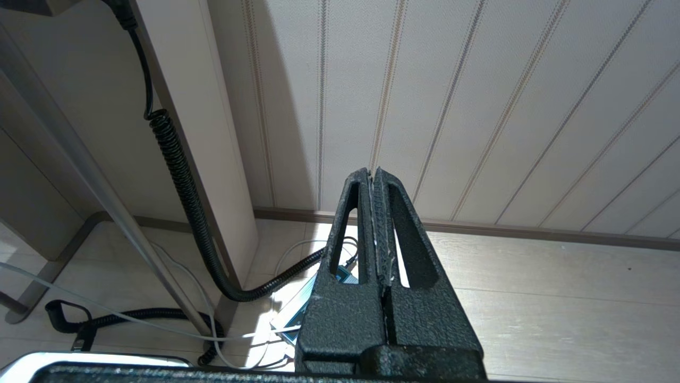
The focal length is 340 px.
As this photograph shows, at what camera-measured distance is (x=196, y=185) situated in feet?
1.68

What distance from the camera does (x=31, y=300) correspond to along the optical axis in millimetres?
776

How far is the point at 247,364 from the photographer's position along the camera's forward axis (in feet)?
2.36

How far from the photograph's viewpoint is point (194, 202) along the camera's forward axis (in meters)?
0.49

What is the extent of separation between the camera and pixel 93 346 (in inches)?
28.47
